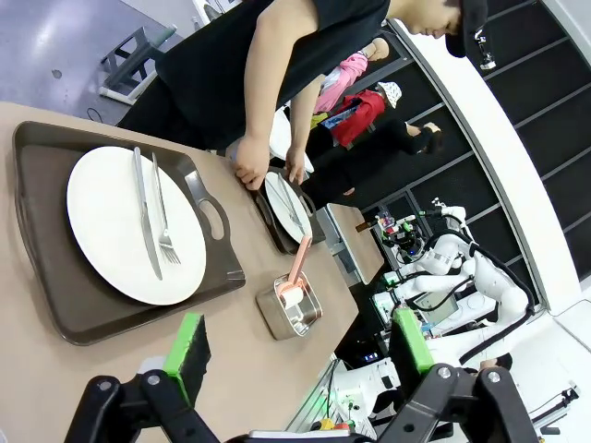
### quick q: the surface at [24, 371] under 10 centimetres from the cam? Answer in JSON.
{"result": false}

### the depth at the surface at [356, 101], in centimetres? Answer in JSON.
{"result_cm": 290.5}

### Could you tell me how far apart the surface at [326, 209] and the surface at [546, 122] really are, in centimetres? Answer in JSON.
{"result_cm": 313.3}

